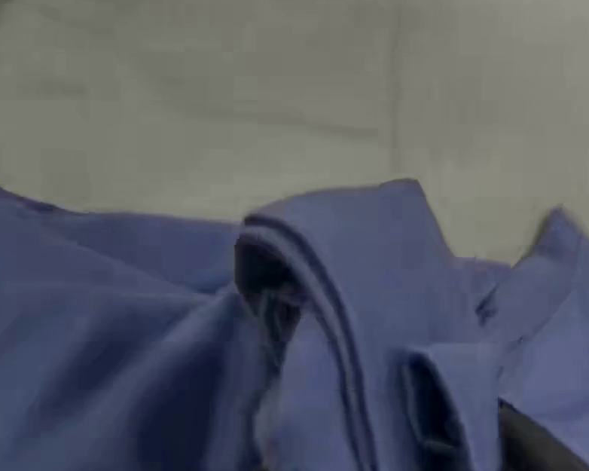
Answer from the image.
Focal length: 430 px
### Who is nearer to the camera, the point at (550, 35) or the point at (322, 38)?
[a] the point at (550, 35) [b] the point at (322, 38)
b

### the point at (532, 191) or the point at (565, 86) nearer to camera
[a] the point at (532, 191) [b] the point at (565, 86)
a

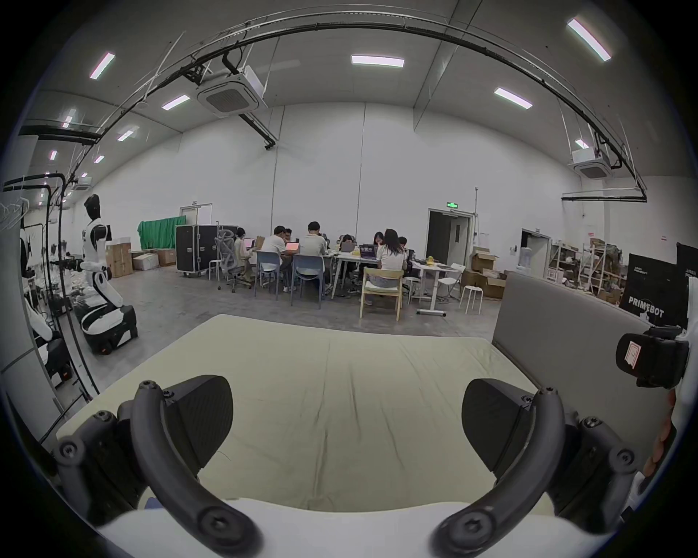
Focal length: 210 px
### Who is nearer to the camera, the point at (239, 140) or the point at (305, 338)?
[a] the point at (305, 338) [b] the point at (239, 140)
a

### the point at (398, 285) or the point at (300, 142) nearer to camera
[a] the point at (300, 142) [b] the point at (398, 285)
b

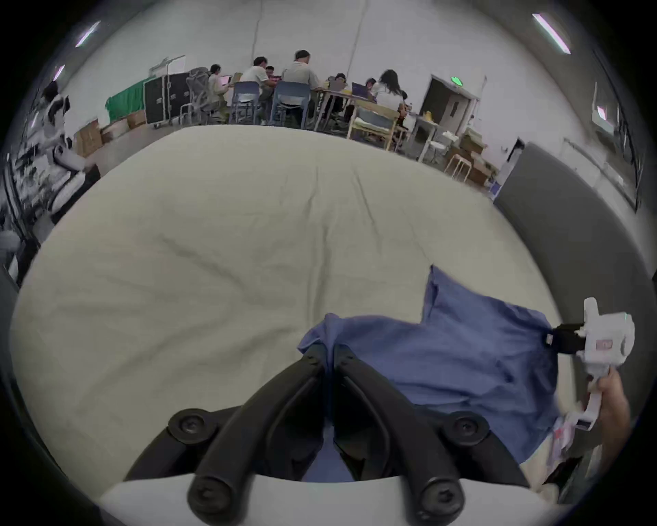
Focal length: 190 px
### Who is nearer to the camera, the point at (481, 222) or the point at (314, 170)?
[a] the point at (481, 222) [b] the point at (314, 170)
b

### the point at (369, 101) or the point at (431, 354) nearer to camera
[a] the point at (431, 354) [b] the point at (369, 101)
a

